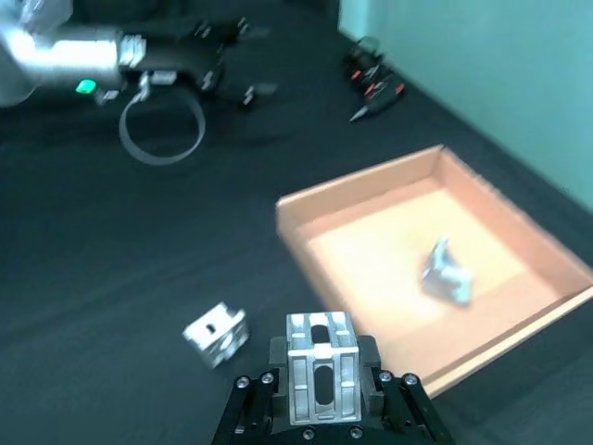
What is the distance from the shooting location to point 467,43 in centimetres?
76.6

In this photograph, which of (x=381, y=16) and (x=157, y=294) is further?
(x=381, y=16)

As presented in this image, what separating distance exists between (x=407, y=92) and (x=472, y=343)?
388 mm

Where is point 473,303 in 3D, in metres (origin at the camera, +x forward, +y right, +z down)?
(0.320, 0.156, 0.071)

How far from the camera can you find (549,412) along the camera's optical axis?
0.267 metres

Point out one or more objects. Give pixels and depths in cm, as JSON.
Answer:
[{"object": "held iron", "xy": [321, 378], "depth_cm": 14.8}]

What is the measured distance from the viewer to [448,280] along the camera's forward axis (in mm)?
319

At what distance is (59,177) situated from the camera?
0.404m

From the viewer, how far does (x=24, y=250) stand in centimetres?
33.9

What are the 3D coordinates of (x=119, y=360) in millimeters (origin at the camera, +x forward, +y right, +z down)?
(279, -136, 105)

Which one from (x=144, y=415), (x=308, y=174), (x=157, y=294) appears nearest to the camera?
(x=144, y=415)

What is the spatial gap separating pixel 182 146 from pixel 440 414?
384mm

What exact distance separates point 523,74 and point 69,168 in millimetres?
771

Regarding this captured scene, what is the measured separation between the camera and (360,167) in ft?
1.435

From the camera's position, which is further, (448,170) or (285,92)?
(285,92)

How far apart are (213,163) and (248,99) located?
0.333ft

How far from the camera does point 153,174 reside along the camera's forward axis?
0.413m

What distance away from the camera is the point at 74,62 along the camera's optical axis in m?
0.330
